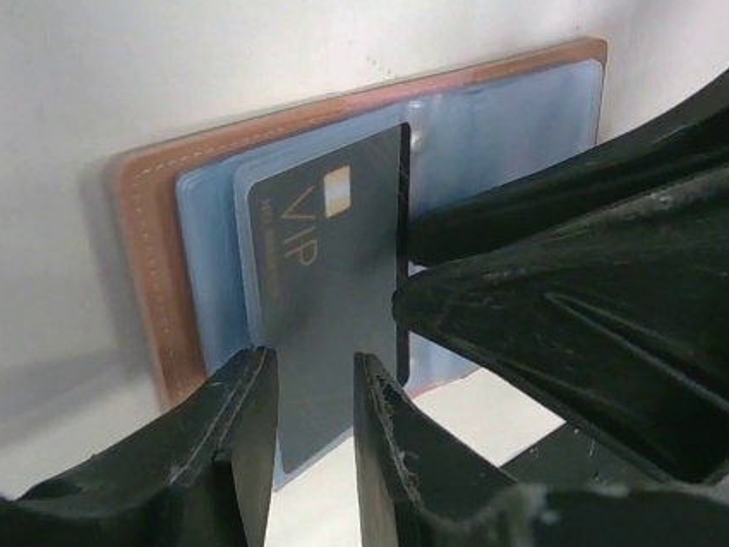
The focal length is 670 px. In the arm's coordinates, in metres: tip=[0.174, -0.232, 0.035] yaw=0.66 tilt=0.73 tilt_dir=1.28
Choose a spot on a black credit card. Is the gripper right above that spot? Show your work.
Black credit card: at (328, 218)
Where the gripper would land: (268, 321)
Offset right in the picture ≈ 0.019 m
Offset up in the picture ≈ 0.022 m
Picture right, in the arm's axes = (cos(yaw), sin(yaw)) = (cos(0.66), sin(0.66)) = (0.790, 0.613)
Picture up, in the arm's axes = (-sin(yaw), cos(yaw)) = (-0.613, 0.790)
Move = offset right × picture right + offset up × picture up = 0.019 × (0.790, 0.613) + 0.022 × (-0.613, 0.790) = (0.002, 0.029) m
Goal = tip + move = (0.174, -0.232) + (0.002, 0.029) = (0.176, -0.203) m
Length of the move = √(0.002² + 0.029²) = 0.029 m
Lined up (within 0.02 m)? 0.029 ≥ 0.02, so no
